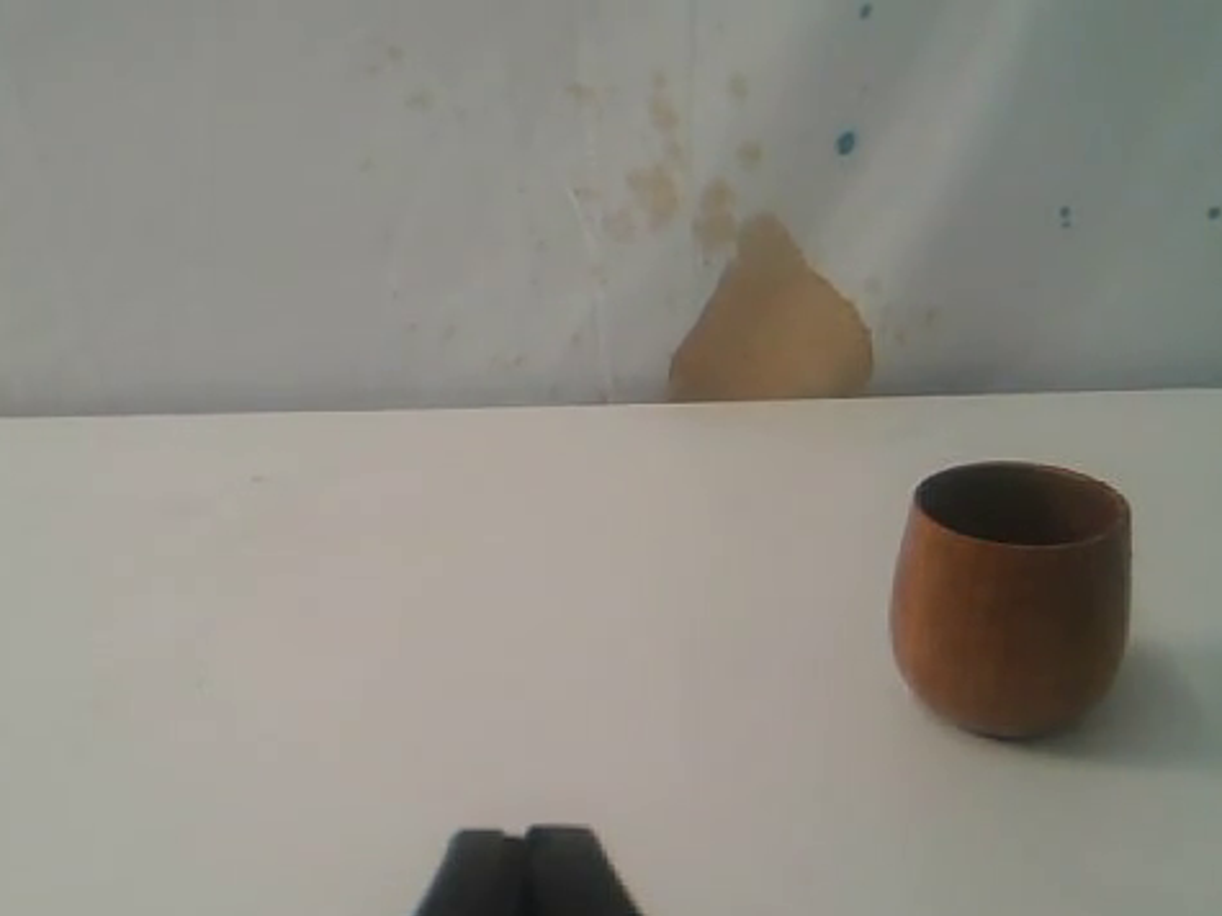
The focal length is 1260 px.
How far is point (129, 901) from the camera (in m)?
0.388
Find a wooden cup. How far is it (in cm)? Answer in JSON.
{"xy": [1014, 554], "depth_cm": 38.0}
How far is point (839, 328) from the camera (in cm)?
68.9
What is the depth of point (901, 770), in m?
0.412
